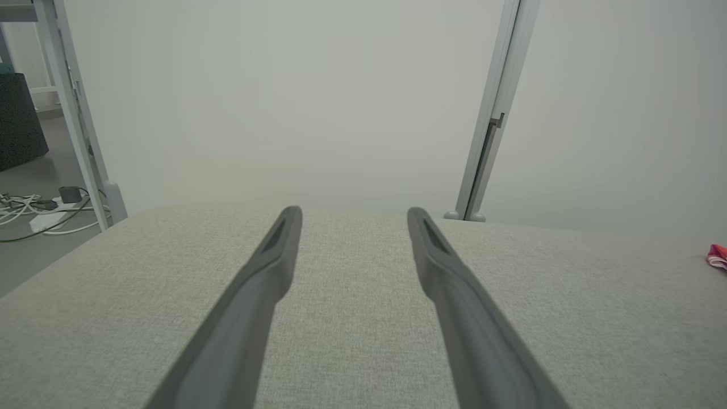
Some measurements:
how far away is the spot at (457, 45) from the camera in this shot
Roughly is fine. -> About 0.60 m
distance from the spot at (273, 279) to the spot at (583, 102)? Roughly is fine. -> About 0.80 m
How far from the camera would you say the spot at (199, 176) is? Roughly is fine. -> About 0.78 m
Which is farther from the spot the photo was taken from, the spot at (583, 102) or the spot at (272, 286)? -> The spot at (583, 102)
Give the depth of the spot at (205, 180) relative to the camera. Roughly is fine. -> About 0.78 m
